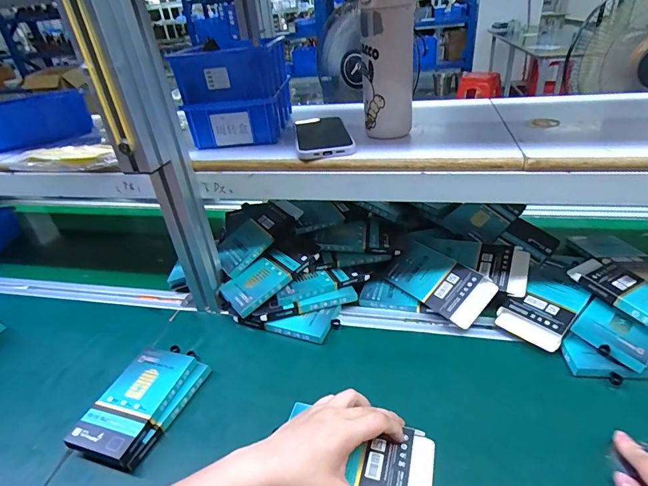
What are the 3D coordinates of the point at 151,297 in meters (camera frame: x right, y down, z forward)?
(-0.295, 0.092, 0.656)

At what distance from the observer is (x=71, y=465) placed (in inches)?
16.49

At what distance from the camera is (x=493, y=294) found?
1.671 feet

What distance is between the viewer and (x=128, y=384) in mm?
466

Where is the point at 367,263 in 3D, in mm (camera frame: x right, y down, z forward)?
(69, 32, 607)

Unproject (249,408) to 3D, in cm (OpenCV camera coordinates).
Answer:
(-9.0, 20.0, 46.5)

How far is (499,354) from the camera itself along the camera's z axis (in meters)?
0.479

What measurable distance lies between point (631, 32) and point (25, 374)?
1.555 metres

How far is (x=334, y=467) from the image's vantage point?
1.127ft

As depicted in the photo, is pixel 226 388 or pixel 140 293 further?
pixel 140 293

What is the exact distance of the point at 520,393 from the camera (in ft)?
1.422

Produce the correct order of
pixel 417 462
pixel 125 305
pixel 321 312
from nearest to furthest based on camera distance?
pixel 417 462 < pixel 321 312 < pixel 125 305

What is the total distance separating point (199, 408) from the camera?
1.522 ft

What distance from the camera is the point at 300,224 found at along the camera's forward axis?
619mm

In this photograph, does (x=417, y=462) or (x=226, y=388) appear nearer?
(x=417, y=462)

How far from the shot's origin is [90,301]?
0.666 m

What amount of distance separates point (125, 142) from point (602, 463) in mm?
578

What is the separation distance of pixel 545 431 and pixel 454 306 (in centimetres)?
17.0

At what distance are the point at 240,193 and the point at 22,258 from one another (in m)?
0.757

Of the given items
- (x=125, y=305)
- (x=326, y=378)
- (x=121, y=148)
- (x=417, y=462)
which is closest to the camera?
(x=417, y=462)

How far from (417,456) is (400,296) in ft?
0.756

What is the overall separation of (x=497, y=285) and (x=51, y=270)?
842mm
